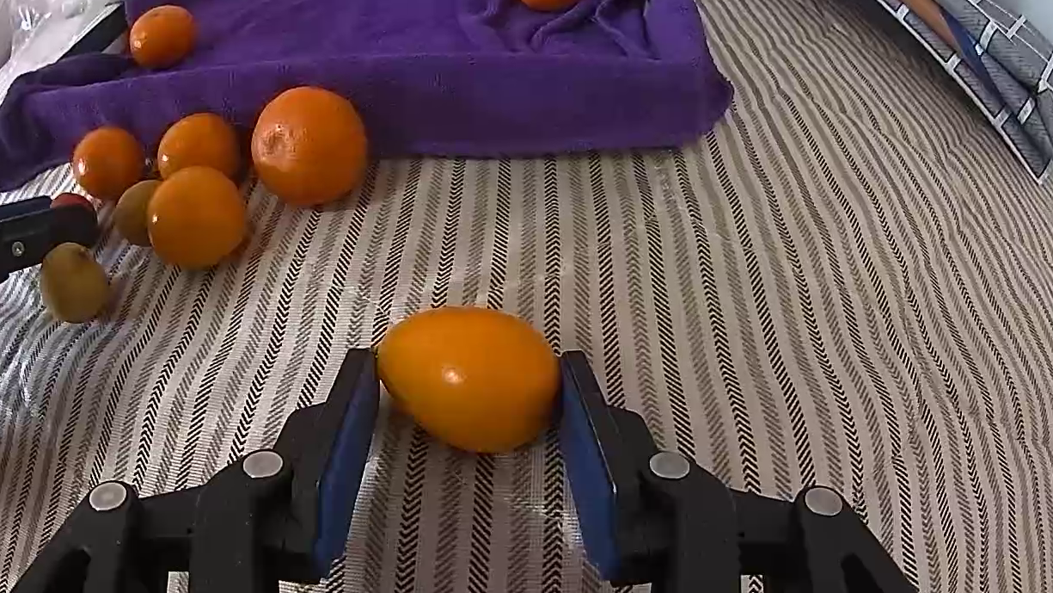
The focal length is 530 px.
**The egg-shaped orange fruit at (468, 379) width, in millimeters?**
38 millimeters

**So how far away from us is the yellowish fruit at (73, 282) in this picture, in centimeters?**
14.3 centimeters

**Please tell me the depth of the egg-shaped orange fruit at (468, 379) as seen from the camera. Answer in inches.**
3.9 inches

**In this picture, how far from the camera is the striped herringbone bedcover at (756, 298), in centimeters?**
13.9 centimeters

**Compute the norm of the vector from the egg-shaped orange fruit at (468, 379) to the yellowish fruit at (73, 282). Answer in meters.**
0.142 meters

